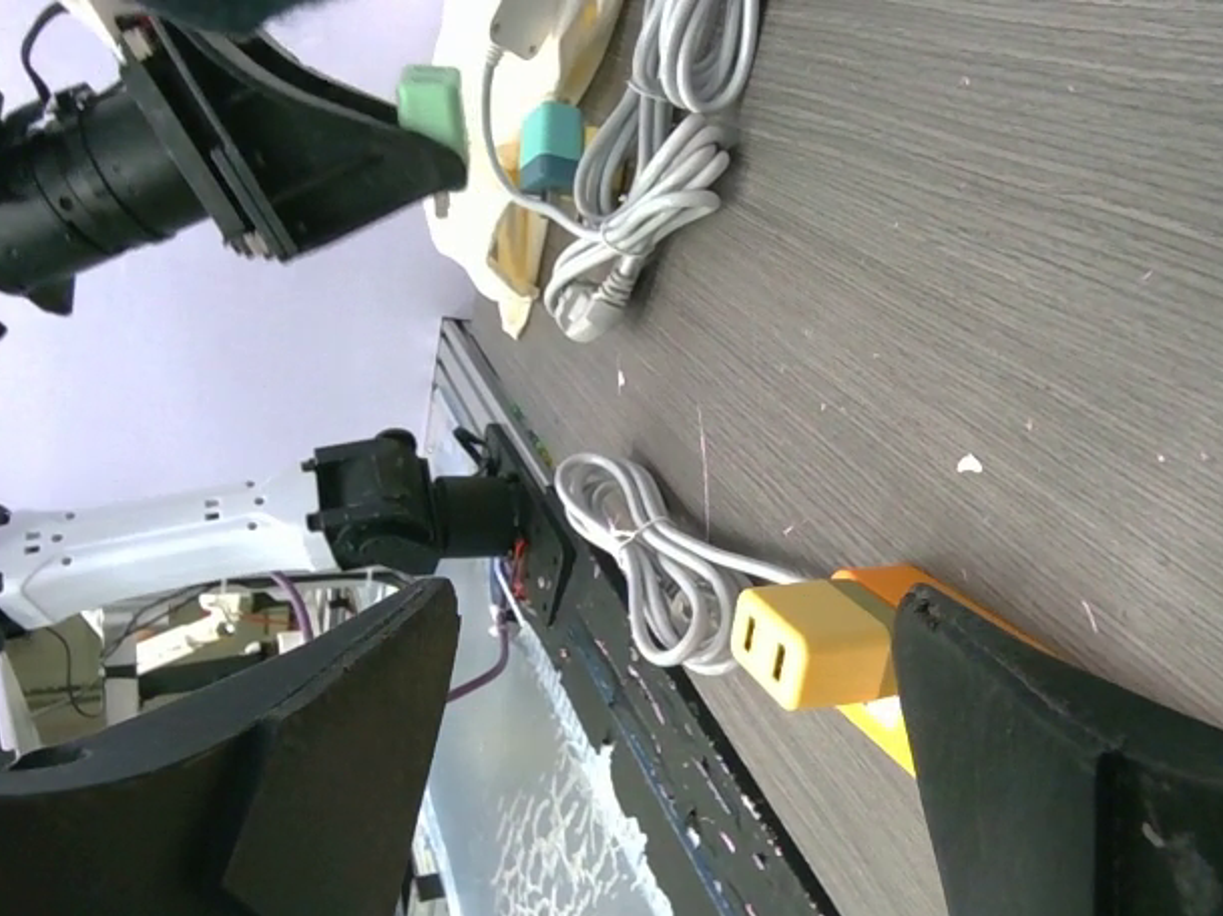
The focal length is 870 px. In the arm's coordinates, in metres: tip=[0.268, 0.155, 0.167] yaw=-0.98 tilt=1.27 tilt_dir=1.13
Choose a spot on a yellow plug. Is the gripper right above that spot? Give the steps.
Yellow plug: pixel (812, 627)
Spot straight below the gripper: (1179, 585)
Error right in the picture ≈ -0.073 m
Error up in the picture ≈ -0.012 m
Picture right, in the arm's axes = (cos(yaw), sin(yaw)) = (cos(-0.98), sin(-0.98)) = (0.557, -0.830)
Picture up, in the arm's axes = (-sin(yaw), cos(yaw)) = (0.830, 0.557)
Move = error right * picture right + error up * picture up = -0.073 * (0.557, -0.830) + (-0.012) * (0.830, 0.557) = (-0.051, 0.054) m
Target = tip + move = (0.268, 0.155) + (-0.051, 0.054) = (0.217, 0.209) m
Distance to move = sqrt((-0.051)^2 + 0.054^2) = 0.074 m
Lined up (within 0.02 m)? 0.074 >= 0.02, so no
